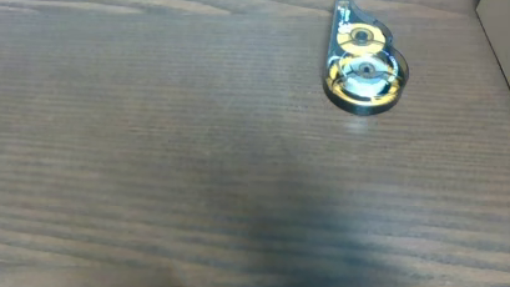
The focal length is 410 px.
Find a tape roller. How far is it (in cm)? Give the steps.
Location: (365, 74)
Edge pixels: (328, 49), (404, 61)
Apparent span = √((404 − 328)² + (61 − 49)²) = 77 px
Physical span ≈ 4.5 cm
Depth = focal length × physical span ÷ apparent span = 410 × 4.5 ÷ 77 = 24.0 cm
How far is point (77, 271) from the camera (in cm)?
18.8
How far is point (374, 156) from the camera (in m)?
0.22
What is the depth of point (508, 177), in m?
0.21
